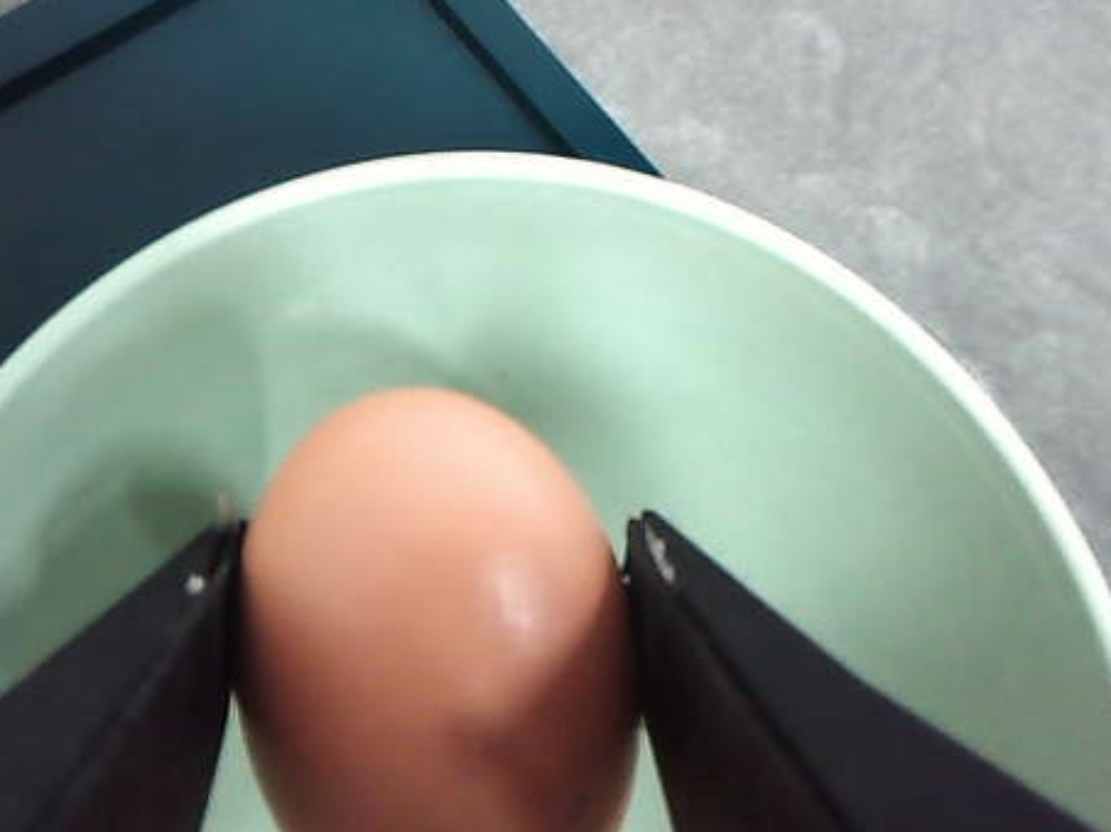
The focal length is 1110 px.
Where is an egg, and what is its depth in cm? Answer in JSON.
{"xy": [440, 690], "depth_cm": 9.6}
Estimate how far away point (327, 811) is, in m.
0.100
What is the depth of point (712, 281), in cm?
14.3
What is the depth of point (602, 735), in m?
0.102
